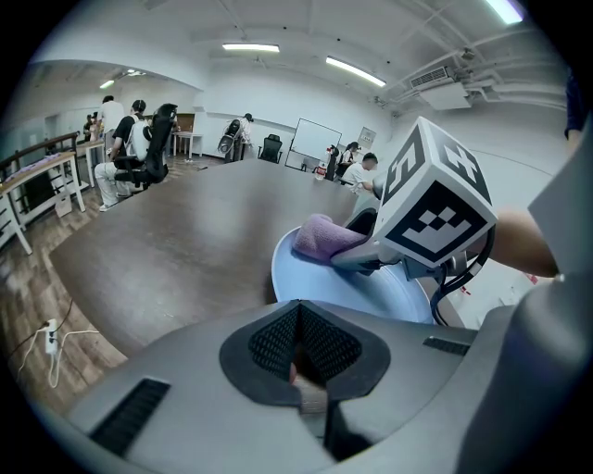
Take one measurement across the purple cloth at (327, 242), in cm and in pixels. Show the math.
Actual span ~ 5.9 cm
Edge pixels: (318, 260), (337, 225)
Apparent span = sqrt((337 - 318)**2 + (260 - 225)**2) = 40 px
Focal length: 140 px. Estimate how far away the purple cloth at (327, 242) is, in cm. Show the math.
Distance = focal length * actual span / apparent span = 140 * 5.9 / 40 = 20.6 cm
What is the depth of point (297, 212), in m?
0.362
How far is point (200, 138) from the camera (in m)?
3.775
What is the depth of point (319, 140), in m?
3.689
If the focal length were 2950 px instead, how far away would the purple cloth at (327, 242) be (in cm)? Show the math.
Distance = focal length * actual span / apparent span = 2950 * 5.9 / 40 = 435.1 cm
